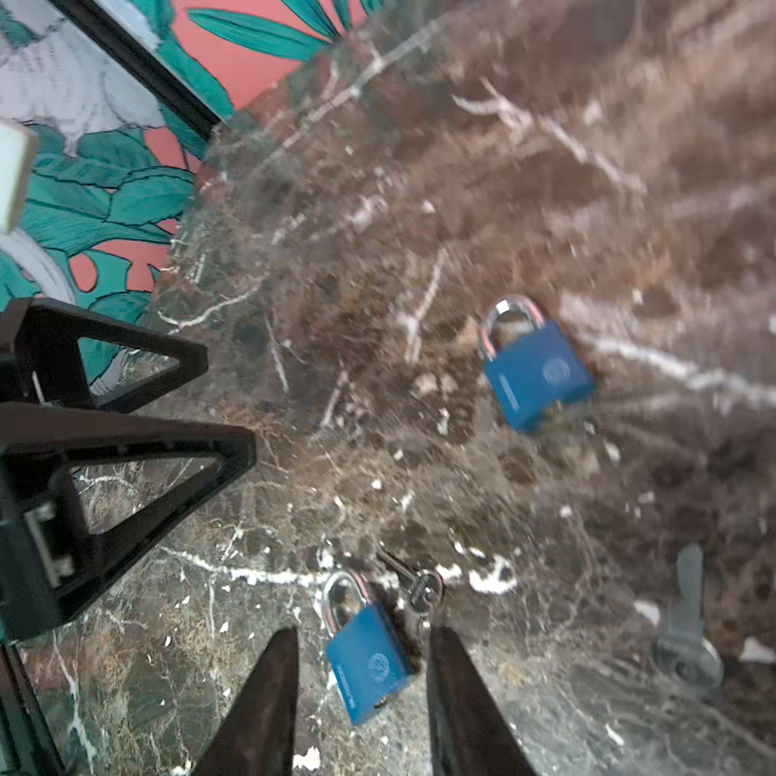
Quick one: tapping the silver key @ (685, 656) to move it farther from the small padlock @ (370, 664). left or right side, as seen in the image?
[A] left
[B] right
A
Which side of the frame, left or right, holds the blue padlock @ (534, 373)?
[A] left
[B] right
B
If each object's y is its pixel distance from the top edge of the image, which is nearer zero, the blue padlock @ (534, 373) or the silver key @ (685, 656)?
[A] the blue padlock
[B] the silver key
A
